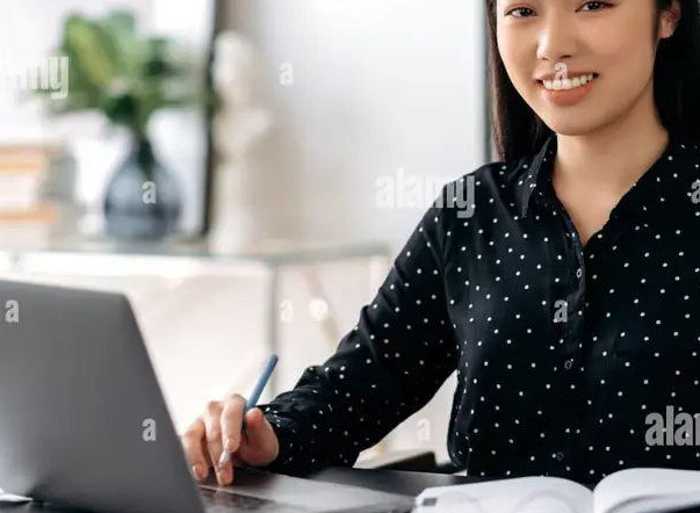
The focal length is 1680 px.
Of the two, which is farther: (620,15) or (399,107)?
(399,107)

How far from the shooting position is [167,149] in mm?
3914

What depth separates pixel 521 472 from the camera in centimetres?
180

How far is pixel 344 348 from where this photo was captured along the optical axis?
6.23 ft

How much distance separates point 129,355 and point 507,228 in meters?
0.73

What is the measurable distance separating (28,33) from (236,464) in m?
2.47

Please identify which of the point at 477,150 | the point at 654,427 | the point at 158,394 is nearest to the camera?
the point at 158,394

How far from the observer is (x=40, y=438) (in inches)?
55.9

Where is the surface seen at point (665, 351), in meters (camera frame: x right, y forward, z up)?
(0.33, 1.75, -0.10)

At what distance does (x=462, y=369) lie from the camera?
187 cm

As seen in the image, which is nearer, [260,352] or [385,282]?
[385,282]

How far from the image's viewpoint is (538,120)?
197 centimetres

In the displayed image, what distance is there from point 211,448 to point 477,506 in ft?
1.13

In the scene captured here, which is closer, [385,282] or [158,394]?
[158,394]

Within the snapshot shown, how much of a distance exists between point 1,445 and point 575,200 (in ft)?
2.37

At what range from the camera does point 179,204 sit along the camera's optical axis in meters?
3.74

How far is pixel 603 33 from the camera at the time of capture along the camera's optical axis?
5.72 ft

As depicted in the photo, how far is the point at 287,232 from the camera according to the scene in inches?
154

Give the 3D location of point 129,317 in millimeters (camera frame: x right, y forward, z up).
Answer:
(-164, 1262, -45)

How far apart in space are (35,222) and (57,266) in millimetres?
132

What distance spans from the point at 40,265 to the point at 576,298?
2.15m

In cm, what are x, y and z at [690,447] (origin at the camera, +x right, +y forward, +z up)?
(35, 172, -20)

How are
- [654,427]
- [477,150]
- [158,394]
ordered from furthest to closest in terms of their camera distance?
1. [477,150]
2. [654,427]
3. [158,394]
